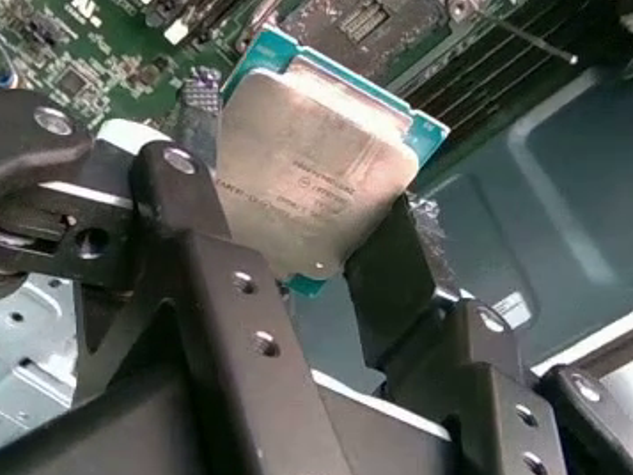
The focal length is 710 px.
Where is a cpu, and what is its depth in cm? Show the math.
Position in the image: (318, 169)
Edges: (220, 114), (383, 214)
Size in the image = sqrt((383 - 220)**2 + (214 - 114)**2) = 191 px
Real size ~ 4.0 cm
Depth = focal length * real size / size in the image = 710 * 4.0 / 191 = 14.9 cm
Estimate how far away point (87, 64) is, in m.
0.335
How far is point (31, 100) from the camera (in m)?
0.106
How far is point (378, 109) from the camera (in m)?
0.140
